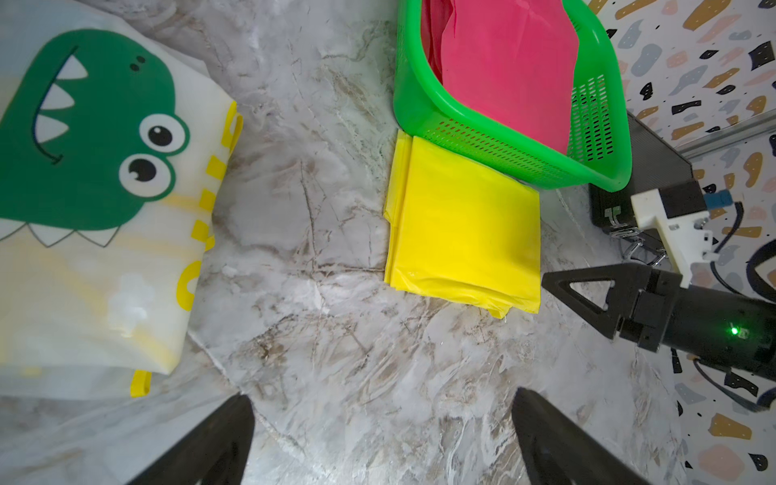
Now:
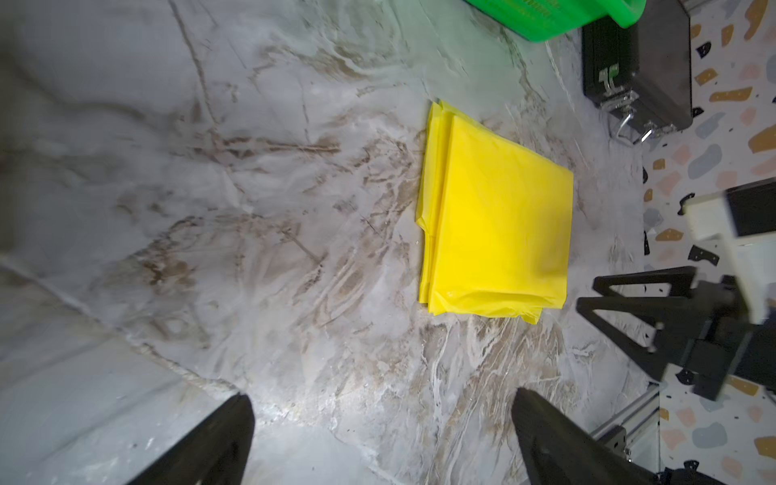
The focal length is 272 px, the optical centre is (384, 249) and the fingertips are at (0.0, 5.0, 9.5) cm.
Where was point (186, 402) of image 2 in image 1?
[265, 449]
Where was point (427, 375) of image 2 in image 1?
[443, 463]
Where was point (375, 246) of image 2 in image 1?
[409, 344]
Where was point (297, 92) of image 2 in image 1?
[367, 233]
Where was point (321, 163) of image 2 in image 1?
[376, 280]
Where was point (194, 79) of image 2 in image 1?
[308, 228]
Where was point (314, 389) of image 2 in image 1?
[351, 457]
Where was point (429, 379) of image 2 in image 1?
[444, 468]
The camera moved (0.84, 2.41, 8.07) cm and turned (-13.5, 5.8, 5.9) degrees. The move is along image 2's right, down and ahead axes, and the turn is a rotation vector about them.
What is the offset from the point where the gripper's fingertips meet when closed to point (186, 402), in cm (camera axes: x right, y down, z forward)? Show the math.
In image 1: (265, 449)
Lens distortion: small
Corrected for the turn = (265, 449) rotated by (13.5, -5.8, -5.9) degrees = (266, 380)
Parallax in x = 266 - 186 = 80 px
Pixels from centre = 266 - 384 = -118 px
Depth = (focal length × move right - pixels from centre × move ahead) / parallax = (272 × 0.84 - (-118) × 8.07) / 80 = (228.48 - (-952.26)) / 80 = 1180.74 / 80 = 14.8 cm
Right of the camera ≈ -10.7 cm
Down from the camera ≈ 7.8 cm
From the fingertips = (right, down, depth) - fingertips = (-10.7, 7.8, 14.8) - (0.0, 5.0, 9.5) = (-10.7, 2.8, 5.3) cm
Between the fingers? no
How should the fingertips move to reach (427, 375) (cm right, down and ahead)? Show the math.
In image 1: (443, 463)
Lens distortion: small
Corrected for the turn = (443, 463) rotated by (13.5, -5.8, -5.9) degrees = (424, 367)
Parallax in y = 367 - 375 = -8 px, too small to triangulate
Depth ≈ 24.7 cm
Right of the camera ≈ 4.0 cm
Down from the camera ≈ 10.7 cm
From the fingertips = (right, down, depth) - fingertips = (4.0, 10.7, 24.7) - (0.0, 5.0, 9.5) = (4.0, 5.7, 15.2) cm
Between the fingers? no
